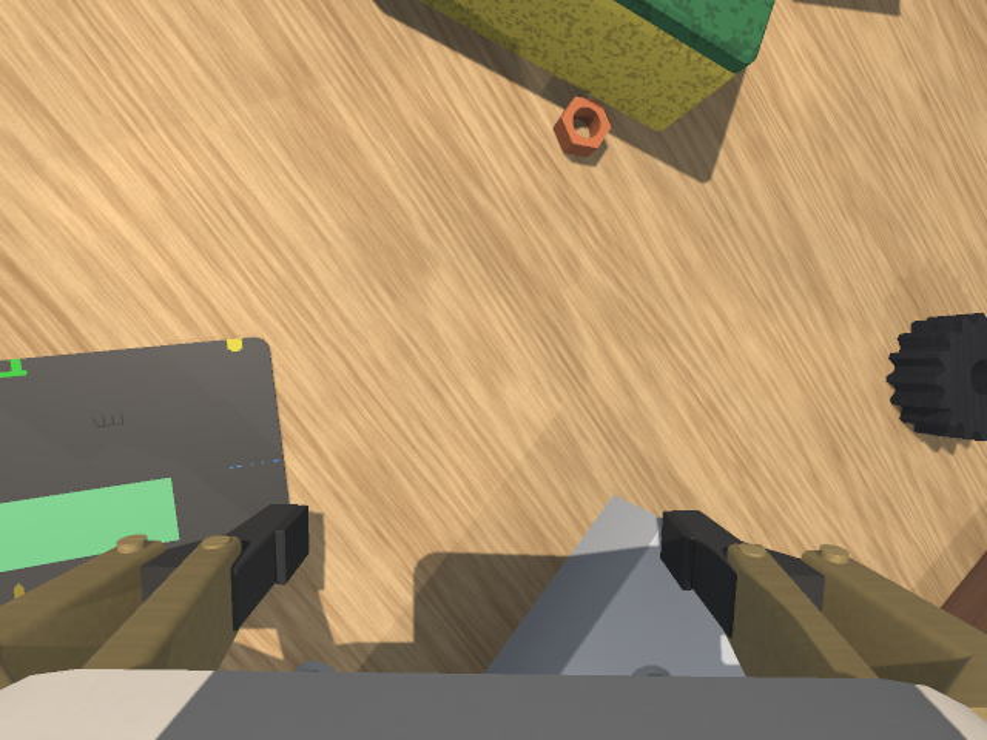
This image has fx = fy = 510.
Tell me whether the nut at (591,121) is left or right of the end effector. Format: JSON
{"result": "right"}

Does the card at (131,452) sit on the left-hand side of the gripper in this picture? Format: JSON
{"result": true}

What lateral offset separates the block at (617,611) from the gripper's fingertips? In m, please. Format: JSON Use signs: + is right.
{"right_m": 0.031}

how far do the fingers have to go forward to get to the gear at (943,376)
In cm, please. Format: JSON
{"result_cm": 4.6}

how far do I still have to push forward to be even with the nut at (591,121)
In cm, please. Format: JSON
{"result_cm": 3.6}

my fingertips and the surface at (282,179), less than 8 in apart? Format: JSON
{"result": true}

